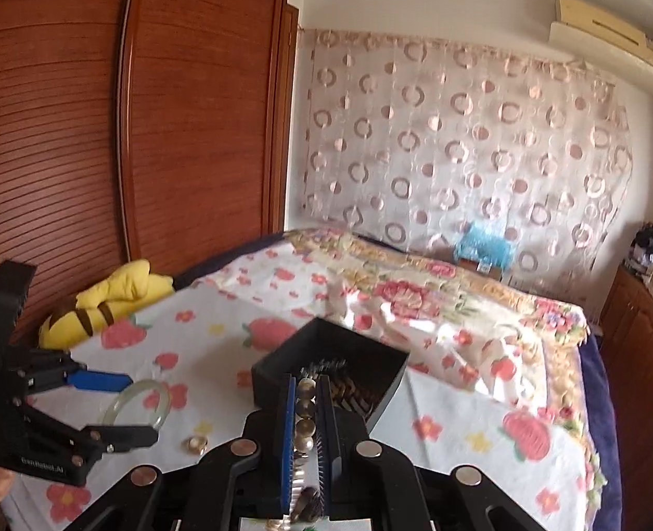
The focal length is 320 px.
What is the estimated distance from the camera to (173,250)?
40.66 inches

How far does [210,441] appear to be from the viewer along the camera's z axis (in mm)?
269

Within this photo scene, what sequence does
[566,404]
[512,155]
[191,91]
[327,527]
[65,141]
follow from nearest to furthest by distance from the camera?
1. [327,527]
2. [65,141]
3. [566,404]
4. [191,91]
5. [512,155]

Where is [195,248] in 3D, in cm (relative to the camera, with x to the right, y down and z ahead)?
(-48.8, -7.2, 113.1)

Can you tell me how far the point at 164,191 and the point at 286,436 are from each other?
1.038 m

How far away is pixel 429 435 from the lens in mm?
302

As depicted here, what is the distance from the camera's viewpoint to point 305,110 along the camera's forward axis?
2189mm

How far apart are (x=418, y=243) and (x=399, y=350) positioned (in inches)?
74.74

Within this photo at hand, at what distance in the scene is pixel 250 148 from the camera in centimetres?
125.4

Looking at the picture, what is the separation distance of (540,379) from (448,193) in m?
1.423

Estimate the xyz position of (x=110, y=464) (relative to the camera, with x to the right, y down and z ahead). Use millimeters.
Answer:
(-211, 188, 214)

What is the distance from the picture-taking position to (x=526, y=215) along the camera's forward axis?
1.738 metres

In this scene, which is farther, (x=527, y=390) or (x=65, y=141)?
(x=527, y=390)

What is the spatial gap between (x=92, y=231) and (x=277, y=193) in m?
0.913

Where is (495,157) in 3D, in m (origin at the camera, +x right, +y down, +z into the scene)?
(1.054, -0.701, 1.728)

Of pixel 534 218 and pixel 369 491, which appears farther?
pixel 534 218

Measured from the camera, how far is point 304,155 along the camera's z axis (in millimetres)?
2324

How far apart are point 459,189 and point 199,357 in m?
1.940

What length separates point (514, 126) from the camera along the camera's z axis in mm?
1591

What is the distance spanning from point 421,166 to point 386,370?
6.136ft

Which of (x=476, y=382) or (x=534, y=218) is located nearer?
(x=476, y=382)

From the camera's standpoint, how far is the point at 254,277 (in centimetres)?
104.8

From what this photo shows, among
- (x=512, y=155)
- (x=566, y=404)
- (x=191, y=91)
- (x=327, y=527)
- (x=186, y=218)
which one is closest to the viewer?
(x=327, y=527)
